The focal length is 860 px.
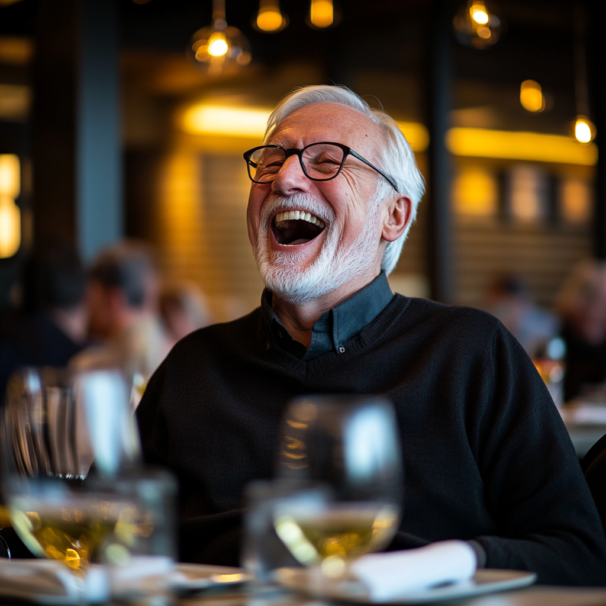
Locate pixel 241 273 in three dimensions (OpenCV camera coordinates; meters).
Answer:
(-0.61, -0.29, 8.40)

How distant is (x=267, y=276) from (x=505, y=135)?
5541 millimetres

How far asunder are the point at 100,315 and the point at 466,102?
342cm

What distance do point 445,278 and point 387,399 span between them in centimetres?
479

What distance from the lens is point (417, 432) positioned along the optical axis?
4.52 feet

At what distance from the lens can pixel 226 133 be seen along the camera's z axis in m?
8.30

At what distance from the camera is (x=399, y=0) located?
6.21 meters

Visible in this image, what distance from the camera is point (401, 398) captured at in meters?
1.40

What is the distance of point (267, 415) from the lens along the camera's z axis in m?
1.46

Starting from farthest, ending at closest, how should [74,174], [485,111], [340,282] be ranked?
[485,111], [74,174], [340,282]

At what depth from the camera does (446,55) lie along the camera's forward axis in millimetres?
6129

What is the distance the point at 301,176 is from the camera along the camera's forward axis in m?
1.63

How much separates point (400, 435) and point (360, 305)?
297mm

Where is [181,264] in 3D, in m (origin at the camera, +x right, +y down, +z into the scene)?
(-1.20, -0.38, 8.47)

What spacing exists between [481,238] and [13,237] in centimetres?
368

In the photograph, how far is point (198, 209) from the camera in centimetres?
846

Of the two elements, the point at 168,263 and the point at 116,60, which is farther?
the point at 168,263

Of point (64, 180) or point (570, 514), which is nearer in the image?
point (570, 514)

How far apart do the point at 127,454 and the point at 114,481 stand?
10 cm

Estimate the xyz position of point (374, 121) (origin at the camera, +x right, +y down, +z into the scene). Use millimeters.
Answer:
(143, -365, 1723)

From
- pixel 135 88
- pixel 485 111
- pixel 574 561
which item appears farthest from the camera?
pixel 135 88

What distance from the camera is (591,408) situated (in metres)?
3.14

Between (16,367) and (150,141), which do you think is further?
(150,141)
